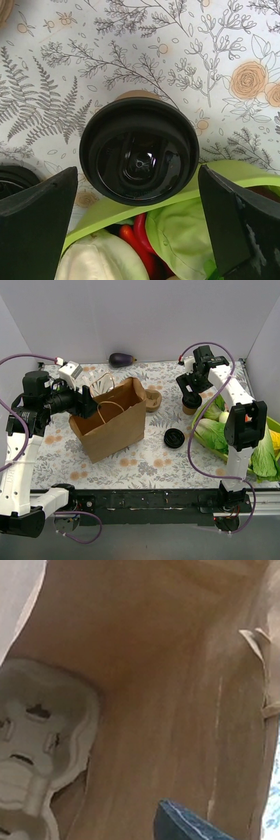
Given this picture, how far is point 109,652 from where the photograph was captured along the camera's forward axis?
0.396 m

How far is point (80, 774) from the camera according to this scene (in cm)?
44.4

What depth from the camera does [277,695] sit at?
23.4 centimetres

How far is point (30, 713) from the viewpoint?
0.458 metres

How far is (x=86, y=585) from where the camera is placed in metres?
0.330

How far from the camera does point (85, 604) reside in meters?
0.350

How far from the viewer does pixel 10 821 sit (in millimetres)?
434

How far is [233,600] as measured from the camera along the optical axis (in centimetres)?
28.5
